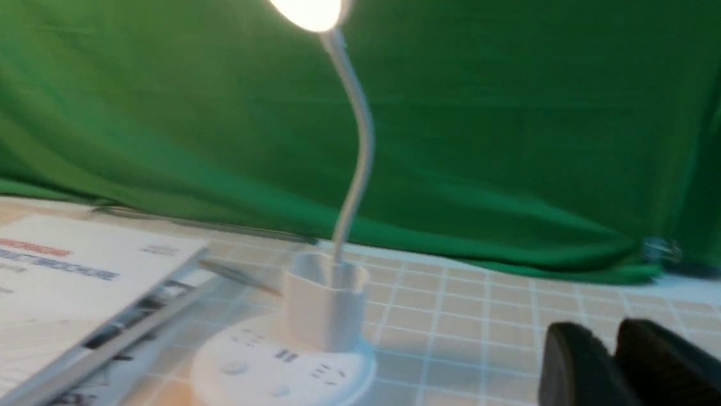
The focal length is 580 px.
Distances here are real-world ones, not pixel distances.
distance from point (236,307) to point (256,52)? 27.7 cm
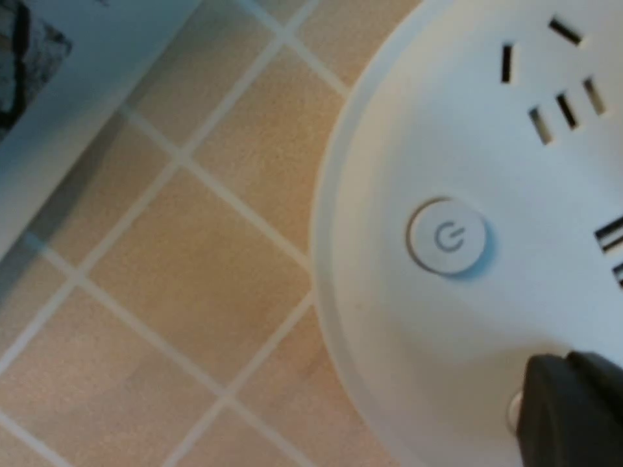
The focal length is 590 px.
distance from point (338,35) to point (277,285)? 6.3 cm
